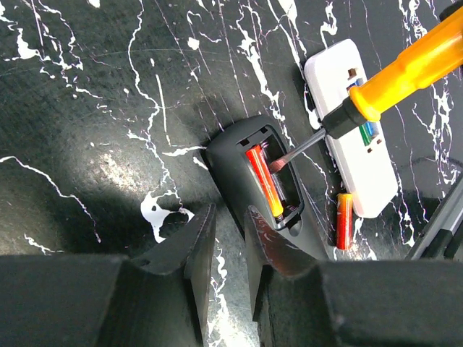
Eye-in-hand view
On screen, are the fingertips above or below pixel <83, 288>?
The fingertips appear above pixel <83, 288> in the image.

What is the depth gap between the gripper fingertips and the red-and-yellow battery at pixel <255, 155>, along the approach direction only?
The gripper's remaining advance to be level with the red-and-yellow battery at pixel <255, 155> is 2.5cm.

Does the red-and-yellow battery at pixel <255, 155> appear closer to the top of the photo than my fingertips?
Yes.

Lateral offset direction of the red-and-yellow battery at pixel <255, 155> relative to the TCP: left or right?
In this image, the red-and-yellow battery at pixel <255, 155> sits on the gripper's right.

